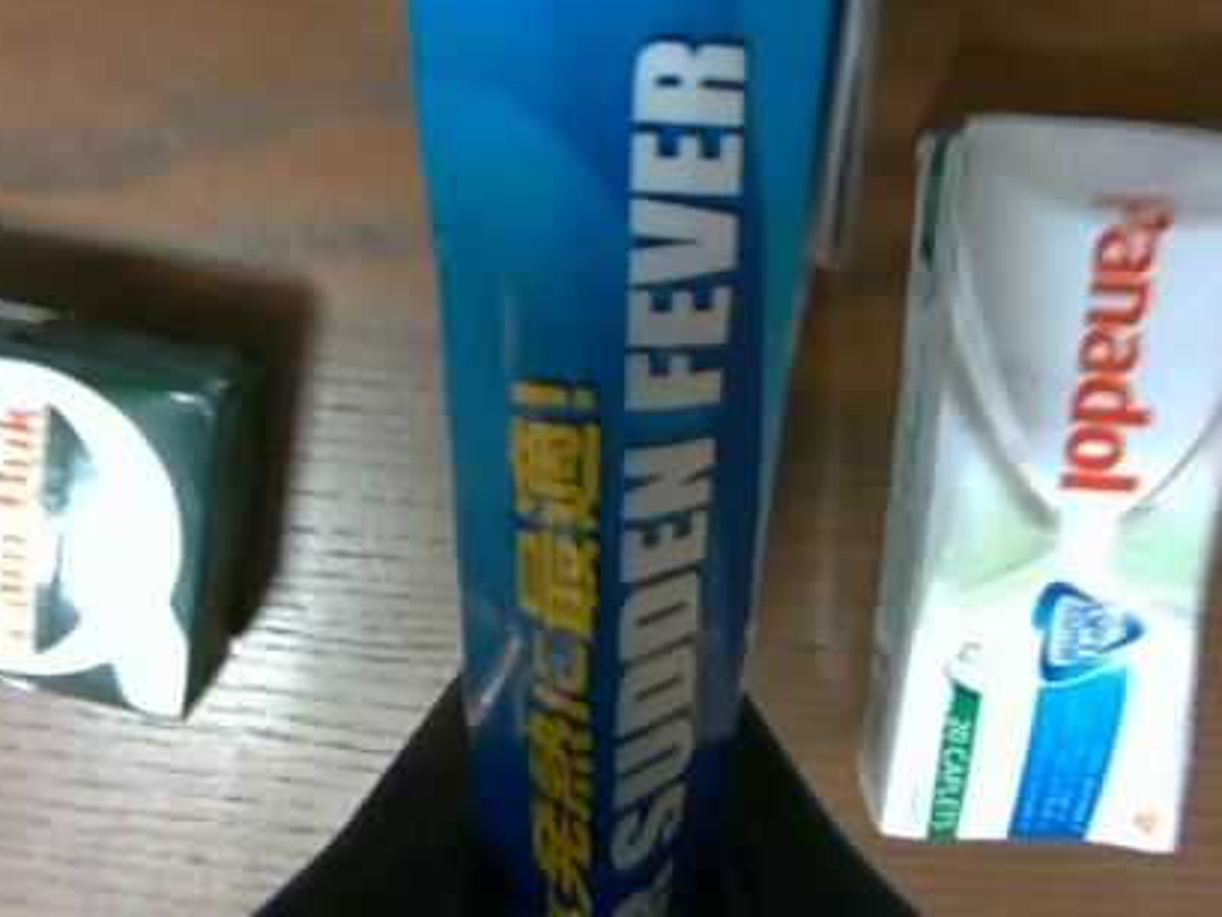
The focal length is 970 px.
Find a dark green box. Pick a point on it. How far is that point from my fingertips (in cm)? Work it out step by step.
Where the fingertips would meet: at (589, 730), depth ≈ 9.5 cm
Dark green box: at (52, 434), depth ≈ 15.5 cm
Forward = object depth - fingertip depth = 15.5 - 9.5 = 6.0 cm
Right of the fingertips ≈ -8.7 cm
Down from the fingertips ≈ -2.5 cm
Straight-line distance = sqrt(forward^2 + right^2 + down^2) = sqrt(6.0^2 + (-8.7)^2 + (-2.5)^2) = 10.9 cm
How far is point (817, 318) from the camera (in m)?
0.176
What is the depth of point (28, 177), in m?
0.172
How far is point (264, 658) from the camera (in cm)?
19.5
